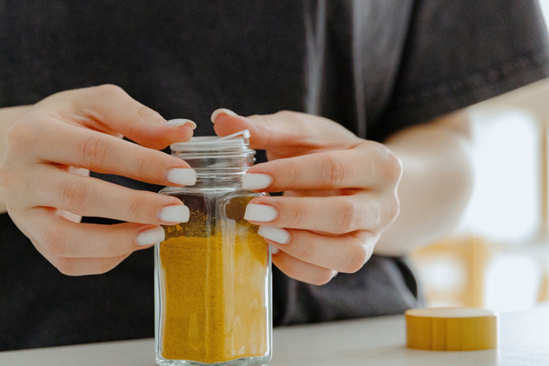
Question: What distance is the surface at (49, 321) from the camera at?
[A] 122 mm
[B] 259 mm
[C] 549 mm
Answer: [C] 549 mm

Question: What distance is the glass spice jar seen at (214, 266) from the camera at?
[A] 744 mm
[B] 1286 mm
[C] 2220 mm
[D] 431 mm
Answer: [D] 431 mm

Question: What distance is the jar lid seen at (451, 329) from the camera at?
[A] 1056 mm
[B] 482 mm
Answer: [B] 482 mm

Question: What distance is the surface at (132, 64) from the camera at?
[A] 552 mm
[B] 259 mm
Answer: [A] 552 mm

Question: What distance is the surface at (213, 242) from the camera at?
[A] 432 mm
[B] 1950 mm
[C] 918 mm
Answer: [A] 432 mm

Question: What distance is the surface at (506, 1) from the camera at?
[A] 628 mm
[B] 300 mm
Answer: [A] 628 mm

